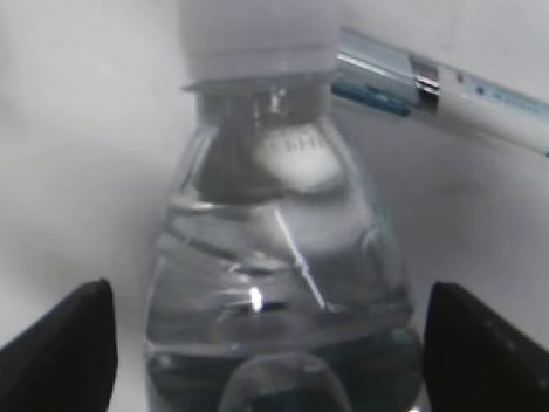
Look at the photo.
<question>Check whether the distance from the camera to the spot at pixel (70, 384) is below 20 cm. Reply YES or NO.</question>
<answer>YES</answer>
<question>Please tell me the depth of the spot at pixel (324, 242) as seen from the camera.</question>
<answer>14.1 cm</answer>
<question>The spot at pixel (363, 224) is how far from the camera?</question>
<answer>14.8 cm</answer>
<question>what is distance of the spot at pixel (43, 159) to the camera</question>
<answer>14.6 cm</answer>
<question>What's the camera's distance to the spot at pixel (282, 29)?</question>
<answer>14.0 cm</answer>
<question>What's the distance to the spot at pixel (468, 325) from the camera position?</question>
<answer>10.0 cm</answer>
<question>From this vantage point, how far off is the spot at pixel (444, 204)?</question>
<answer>15.4 cm</answer>
